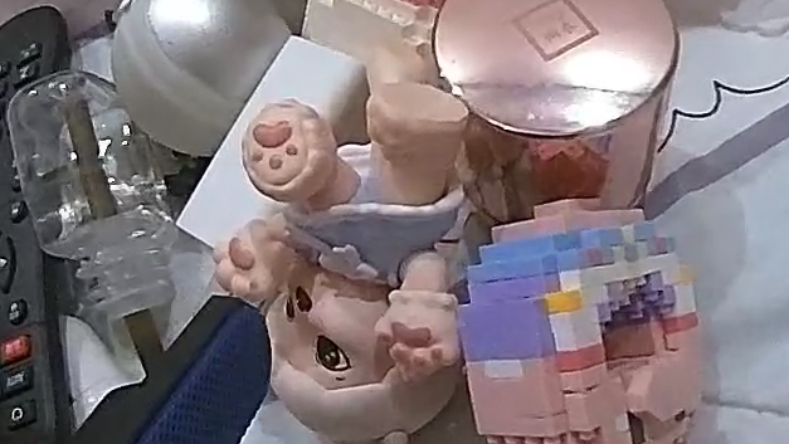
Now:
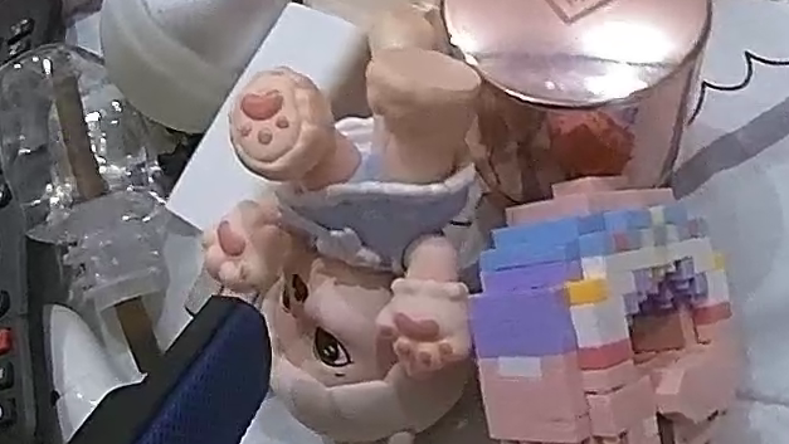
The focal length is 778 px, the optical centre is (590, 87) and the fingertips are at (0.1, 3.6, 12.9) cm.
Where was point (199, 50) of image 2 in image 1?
[205, 79]
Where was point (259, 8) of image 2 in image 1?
[262, 39]
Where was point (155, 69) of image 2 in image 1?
[164, 96]
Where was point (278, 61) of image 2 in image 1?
[285, 92]
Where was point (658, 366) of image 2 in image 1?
[629, 370]
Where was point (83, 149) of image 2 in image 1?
[95, 169]
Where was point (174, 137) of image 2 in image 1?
[179, 159]
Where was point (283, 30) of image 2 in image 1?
[285, 61]
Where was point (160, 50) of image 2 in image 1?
[169, 79]
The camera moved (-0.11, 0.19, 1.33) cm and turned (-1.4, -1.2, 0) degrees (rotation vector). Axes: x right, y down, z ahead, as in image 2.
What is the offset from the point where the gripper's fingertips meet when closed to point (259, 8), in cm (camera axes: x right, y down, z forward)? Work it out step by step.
In image 1: (262, 39)
Lens distortion: large, but it has little effect on this depth
Without the rotation = (262, 39) rotated by (1.4, 1.2, 0) degrees = (280, 20)
Disparity in x = 280 - 259 = 21 px
Pixels from centre = 280 - 590 = -310 px
Depth = (focal length · move right - pixels from centre · move ahead) / disparity = (778 · (-0.11) - (-310) · 1.33) / 21 = (-85.58 - (-412.3)) / 21 = 326.72 / 21 = 15.6 cm
Right of the camera ≈ -7.1 cm
Down from the camera ≈ -1.7 cm
From the fingertips = (right, down, depth) - fingertips = (-7.1, -1.7, 15.6) - (0.1, 3.6, 12.9) = (-7.2, -5.3, 2.7) cm
Is that point where the fingertips would close? no
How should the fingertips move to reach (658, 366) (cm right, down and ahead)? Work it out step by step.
In image 1: (629, 370)
Lens distortion: small
Without the rotation = (629, 370) rotated by (1.4, 1.2, 0) degrees = (645, 349)
Disparity in y = 349 - 366 = -17 px
Pixels from centre = 349 - 87 = 262 px
Depth = (focal length · move down - pixels from centre · move ahead) / disparity = (778 · 0.19 - 262 · 1.33) / (-17) = (147.82 - 348.46) / (-17) = -200.64 / (-17) = 11.8 cm
Right of the camera ≈ 1.1 cm
Down from the camera ≈ 4.5 cm
From the fingertips = (right, down, depth) - fingertips = (1.1, 4.5, 11.8) - (0.1, 3.6, 12.9) = (1.0, 0.9, -1.1) cm
Is that point where the fingertips would close? yes
